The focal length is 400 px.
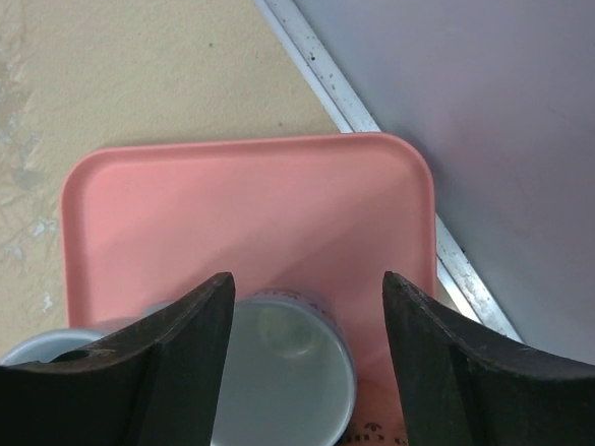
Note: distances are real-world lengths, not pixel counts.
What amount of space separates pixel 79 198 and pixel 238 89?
0.12 m

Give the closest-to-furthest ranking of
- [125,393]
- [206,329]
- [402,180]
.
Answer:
[125,393]
[206,329]
[402,180]

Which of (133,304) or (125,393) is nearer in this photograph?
(125,393)

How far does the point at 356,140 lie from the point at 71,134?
179mm

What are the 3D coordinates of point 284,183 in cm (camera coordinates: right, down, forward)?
(-0.8, -2.3, 23.9)

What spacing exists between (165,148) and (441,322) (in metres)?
0.20

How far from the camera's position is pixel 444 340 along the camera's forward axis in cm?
8.1

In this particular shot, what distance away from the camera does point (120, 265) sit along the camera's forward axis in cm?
25.1

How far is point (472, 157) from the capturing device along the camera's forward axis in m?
0.17

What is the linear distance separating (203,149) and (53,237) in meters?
0.12

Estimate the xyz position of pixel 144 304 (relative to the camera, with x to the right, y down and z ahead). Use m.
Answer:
(-0.095, 0.051, 0.250)

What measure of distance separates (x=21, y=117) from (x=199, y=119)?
0.386ft

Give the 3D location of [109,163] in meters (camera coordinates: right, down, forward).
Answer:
(-0.115, -0.037, 0.250)

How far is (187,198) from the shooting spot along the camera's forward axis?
0.808 feet

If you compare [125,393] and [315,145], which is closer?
[125,393]

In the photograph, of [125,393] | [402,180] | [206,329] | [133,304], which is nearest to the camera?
[125,393]

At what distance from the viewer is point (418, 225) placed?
0.23 meters

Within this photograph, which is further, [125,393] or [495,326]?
[495,326]

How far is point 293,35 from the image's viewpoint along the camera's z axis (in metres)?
0.27

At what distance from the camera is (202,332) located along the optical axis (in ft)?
0.35

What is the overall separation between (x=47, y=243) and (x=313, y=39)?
8.69 inches

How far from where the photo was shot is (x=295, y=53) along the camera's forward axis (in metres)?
0.25

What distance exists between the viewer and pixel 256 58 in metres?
0.24
